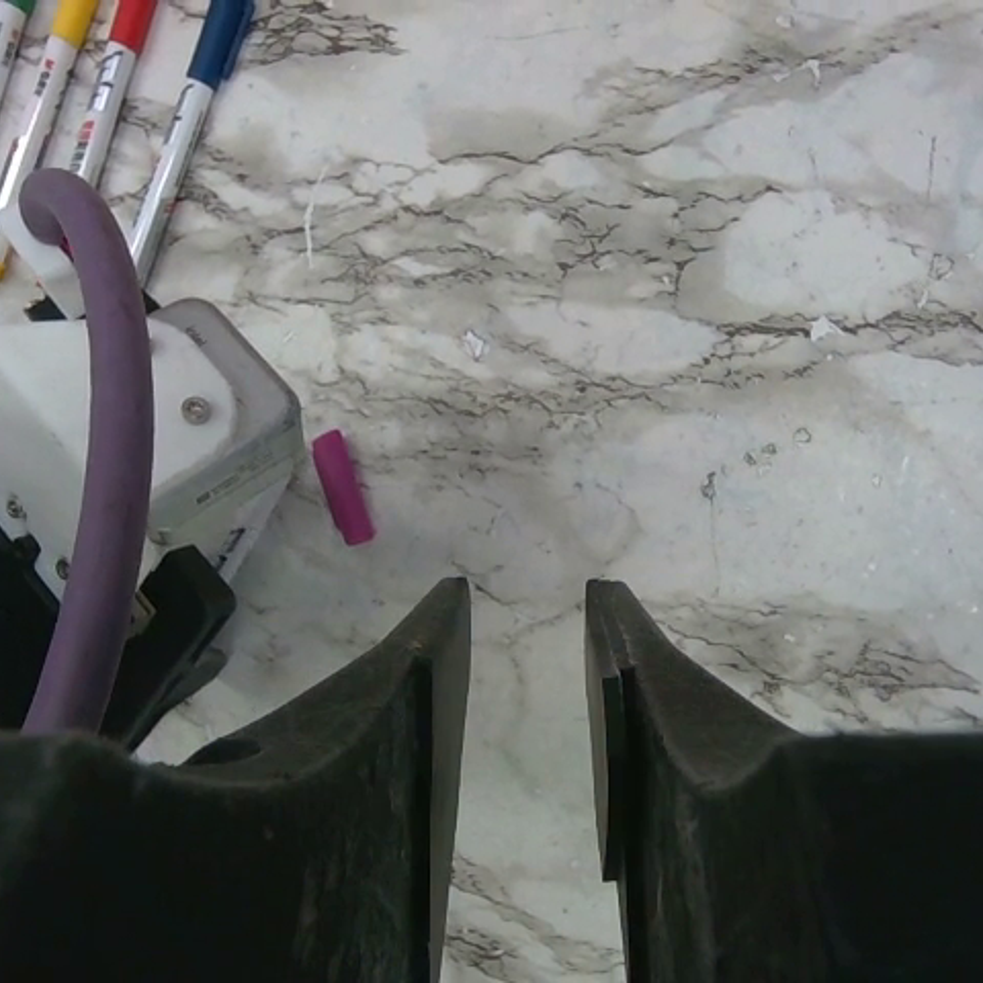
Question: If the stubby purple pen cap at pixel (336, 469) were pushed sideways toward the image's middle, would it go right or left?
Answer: right

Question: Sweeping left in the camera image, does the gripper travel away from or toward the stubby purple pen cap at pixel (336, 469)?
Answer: toward

